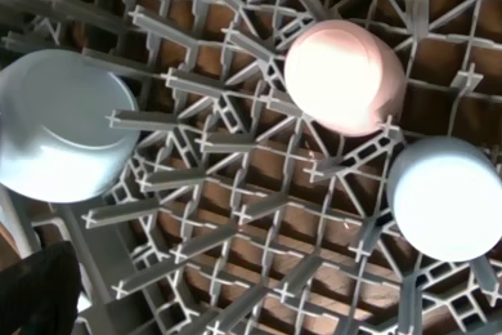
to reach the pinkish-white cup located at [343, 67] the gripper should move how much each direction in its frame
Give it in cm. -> 2.4 cm to the right, 0.2 cm up, 15.2 cm forward.
